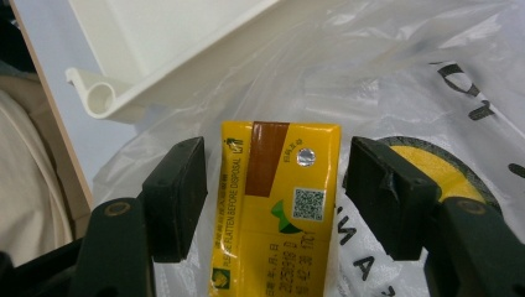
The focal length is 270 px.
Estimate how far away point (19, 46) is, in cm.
42.9
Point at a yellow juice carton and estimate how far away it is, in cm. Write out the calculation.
Location: (276, 202)
Endpoints: (217, 205), (332, 214)
Apparent size = sqrt((332 - 217)**2 + (214 - 205)**2) = 115 px
Real size ~ 3.9 cm
Distance = focal length * real size / apparent size = 270 * 3.9 / 115 = 9.2 cm
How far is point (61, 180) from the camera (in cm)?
28.0
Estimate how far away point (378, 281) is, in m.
0.177
